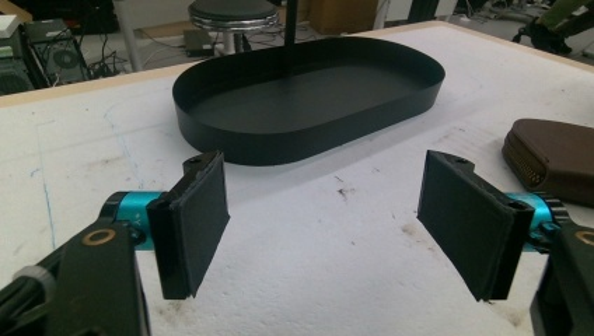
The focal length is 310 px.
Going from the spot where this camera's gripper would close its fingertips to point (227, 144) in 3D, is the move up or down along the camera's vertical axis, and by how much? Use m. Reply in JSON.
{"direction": "up", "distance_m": 0.025}

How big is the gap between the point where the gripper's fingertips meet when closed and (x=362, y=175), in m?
0.129

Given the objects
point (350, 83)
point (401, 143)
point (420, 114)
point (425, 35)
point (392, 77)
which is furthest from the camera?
point (425, 35)

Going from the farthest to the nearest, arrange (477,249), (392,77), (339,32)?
(339,32)
(392,77)
(477,249)

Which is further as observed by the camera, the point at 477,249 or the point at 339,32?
the point at 339,32

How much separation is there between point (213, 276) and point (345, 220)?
89 mm

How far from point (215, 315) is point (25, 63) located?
54.60 inches

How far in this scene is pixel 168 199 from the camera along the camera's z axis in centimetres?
7.6

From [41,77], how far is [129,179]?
4.440 ft

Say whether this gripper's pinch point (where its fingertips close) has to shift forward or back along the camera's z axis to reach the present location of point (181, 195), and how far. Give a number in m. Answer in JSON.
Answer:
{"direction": "back", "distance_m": 0.035}

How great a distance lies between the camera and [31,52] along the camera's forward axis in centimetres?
116.0

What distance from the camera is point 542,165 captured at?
0.218 m

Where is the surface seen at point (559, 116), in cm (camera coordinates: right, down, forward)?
(29.0, -5.7, 33.3)

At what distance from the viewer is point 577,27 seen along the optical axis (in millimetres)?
2238

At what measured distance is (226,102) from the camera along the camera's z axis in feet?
1.005

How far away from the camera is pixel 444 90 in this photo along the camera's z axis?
0.366 m

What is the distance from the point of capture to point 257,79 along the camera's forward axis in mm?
343

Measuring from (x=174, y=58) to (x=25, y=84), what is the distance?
1.011 m

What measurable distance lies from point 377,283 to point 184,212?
0.129 meters

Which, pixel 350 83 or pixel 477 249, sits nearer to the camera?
pixel 477 249

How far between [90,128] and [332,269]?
0.775 ft

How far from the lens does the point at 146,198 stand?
3.25 inches

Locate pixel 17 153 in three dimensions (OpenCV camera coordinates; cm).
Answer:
(-21.4, -1.1, 23.1)

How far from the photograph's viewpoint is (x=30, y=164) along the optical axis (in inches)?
8.76

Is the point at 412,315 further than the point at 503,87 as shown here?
No

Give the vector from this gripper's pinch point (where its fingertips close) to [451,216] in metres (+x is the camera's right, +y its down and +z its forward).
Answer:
(0.037, 0.007, -0.023)

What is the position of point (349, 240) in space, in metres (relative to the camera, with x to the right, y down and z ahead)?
(0.033, 0.045, 0.189)
